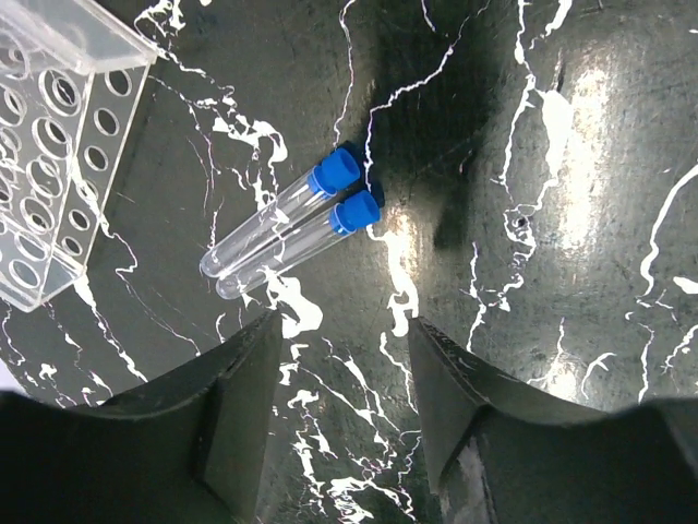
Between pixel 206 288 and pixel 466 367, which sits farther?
pixel 206 288

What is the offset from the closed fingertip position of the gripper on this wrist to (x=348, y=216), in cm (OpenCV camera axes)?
(0.1, -3.8, 1.0)

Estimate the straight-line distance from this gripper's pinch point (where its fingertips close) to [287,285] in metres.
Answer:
0.055

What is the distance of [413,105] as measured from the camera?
14.2 cm

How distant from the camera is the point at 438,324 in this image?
0.611ft

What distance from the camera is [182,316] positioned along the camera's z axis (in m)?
0.226

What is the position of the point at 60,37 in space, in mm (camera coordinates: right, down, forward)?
(-87, -69, 127)

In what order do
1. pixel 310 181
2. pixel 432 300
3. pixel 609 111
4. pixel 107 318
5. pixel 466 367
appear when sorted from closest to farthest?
pixel 466 367, pixel 609 111, pixel 310 181, pixel 432 300, pixel 107 318

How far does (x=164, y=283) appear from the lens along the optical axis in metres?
0.216

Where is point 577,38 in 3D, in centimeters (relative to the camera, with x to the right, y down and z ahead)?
(6.5, -6.6, 12.1)

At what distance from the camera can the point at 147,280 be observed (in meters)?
0.218

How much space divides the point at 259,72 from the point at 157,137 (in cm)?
5.5

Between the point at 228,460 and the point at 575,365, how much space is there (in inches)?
6.06

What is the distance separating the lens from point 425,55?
13.4 centimetres

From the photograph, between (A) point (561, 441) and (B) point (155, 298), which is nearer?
(A) point (561, 441)

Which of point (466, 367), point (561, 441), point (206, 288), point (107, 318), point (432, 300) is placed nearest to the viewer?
point (561, 441)

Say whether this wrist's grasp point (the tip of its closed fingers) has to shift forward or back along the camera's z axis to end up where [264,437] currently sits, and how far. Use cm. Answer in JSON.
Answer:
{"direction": "back", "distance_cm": 2.9}

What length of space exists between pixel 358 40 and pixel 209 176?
8.1cm

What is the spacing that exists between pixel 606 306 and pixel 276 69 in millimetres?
150

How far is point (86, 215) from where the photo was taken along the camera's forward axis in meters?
0.201

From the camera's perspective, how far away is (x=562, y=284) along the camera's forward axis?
162 millimetres

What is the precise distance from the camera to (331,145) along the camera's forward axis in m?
0.157

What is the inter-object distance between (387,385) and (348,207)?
10.1 cm

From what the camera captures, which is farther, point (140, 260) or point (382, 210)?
point (140, 260)

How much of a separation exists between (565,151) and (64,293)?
0.854ft

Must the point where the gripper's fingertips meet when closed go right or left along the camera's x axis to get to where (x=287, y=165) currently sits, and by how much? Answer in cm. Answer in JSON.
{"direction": "left", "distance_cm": 2.3}

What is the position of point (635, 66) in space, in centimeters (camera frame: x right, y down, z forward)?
(8.2, -5.8, 12.1)
